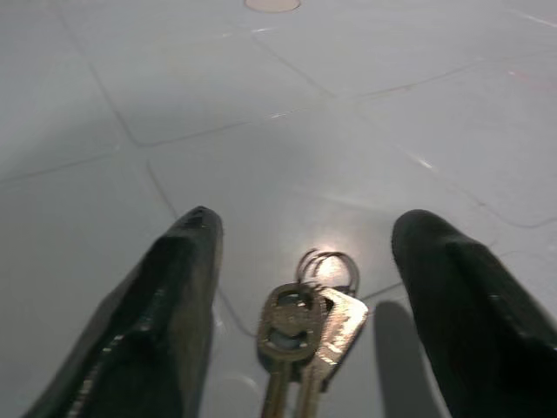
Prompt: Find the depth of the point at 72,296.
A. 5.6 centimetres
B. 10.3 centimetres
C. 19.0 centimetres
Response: B. 10.3 centimetres

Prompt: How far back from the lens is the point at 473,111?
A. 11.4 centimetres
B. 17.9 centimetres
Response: B. 17.9 centimetres

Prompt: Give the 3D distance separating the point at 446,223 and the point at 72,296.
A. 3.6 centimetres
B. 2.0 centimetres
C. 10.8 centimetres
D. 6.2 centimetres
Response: C. 10.8 centimetres

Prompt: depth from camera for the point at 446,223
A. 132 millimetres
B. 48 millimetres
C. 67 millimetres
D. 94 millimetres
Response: D. 94 millimetres

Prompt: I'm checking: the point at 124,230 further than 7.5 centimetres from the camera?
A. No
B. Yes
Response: B. Yes

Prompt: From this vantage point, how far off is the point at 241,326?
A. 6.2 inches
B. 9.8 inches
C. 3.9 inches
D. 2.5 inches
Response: C. 3.9 inches

